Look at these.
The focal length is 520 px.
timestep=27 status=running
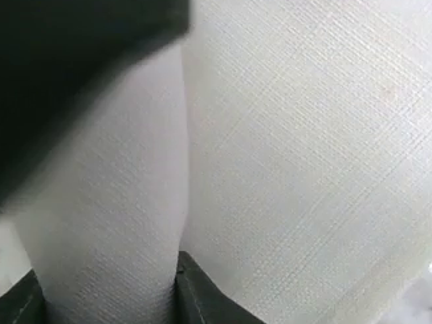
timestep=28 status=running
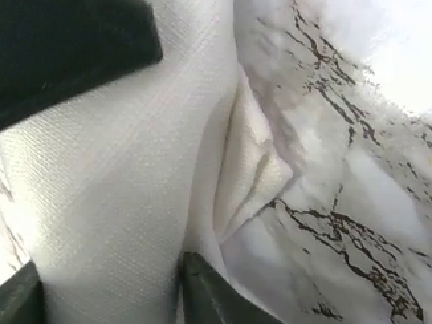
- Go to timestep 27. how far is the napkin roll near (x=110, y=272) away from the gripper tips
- Measured from the fingertips, the napkin roll near (x=110, y=272) is 3.0 cm away.
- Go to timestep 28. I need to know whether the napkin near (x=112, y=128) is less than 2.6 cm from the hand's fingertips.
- No
